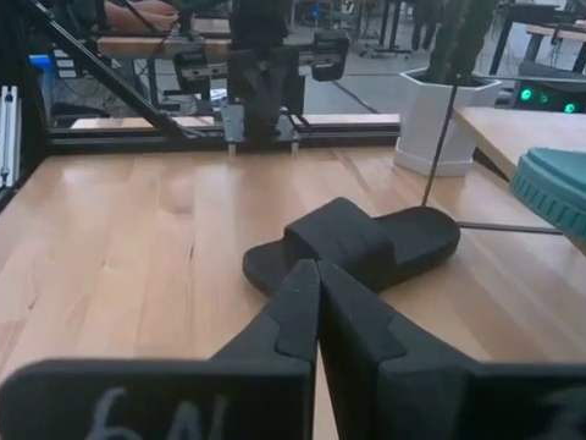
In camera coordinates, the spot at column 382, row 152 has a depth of 713 millimeters.
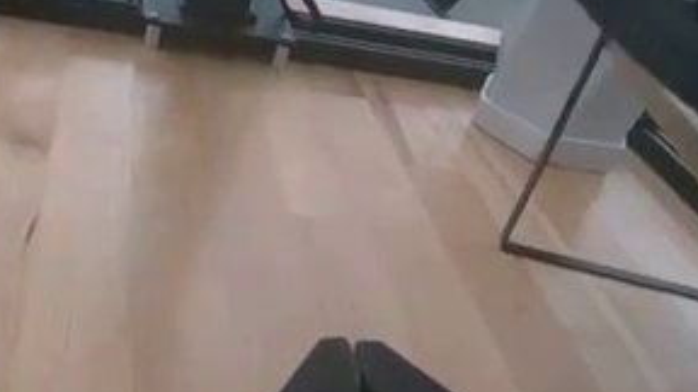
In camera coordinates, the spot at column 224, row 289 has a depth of 395 millimeters.
